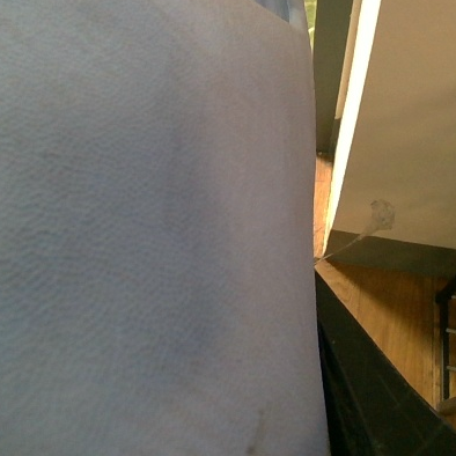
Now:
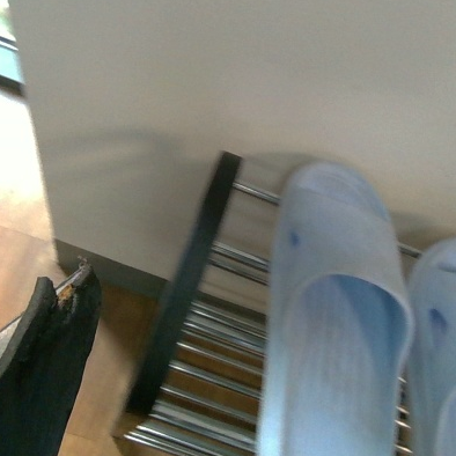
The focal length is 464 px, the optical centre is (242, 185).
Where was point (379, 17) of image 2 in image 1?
out of view
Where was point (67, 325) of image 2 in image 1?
on the gripper
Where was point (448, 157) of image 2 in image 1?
out of view
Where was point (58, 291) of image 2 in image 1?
on the gripper
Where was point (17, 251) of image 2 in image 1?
hidden
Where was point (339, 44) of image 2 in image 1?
out of view
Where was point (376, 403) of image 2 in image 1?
out of view
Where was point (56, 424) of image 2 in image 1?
on the gripper
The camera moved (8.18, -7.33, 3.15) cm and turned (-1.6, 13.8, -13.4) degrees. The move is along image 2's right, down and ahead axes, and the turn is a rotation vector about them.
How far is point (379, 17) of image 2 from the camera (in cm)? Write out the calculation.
Same point in image 1: out of view, so can't triangulate
Depth by eye ≈ 28.4 cm
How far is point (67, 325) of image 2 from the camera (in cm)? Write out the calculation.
Same point in image 1: it moves with the camera, so can't triangulate
Depth by eye ≈ 8.3 cm
